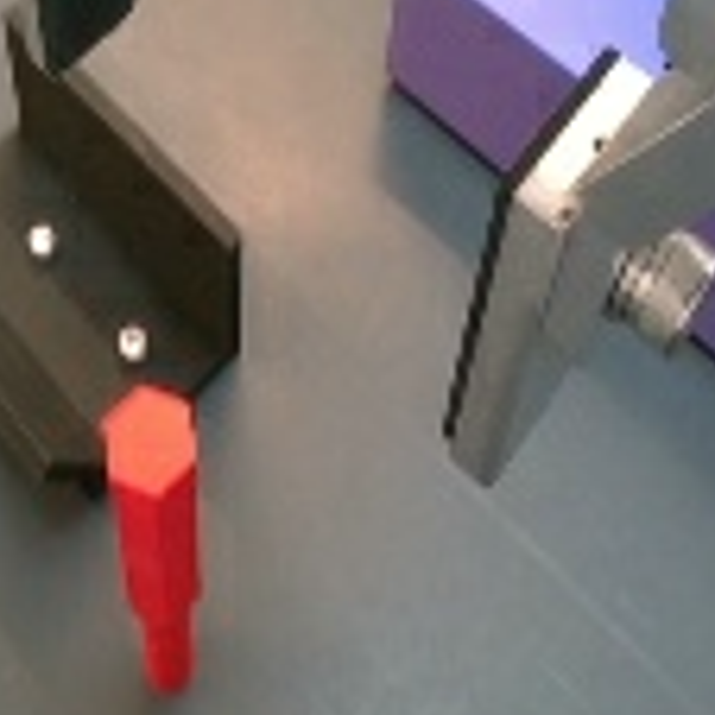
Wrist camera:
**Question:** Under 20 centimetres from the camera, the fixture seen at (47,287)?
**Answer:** no

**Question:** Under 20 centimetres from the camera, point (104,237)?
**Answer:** no

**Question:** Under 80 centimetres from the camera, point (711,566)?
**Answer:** yes

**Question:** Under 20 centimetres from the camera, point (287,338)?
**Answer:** no

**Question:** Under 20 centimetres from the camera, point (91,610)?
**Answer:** no

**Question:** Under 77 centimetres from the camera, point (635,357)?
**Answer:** yes

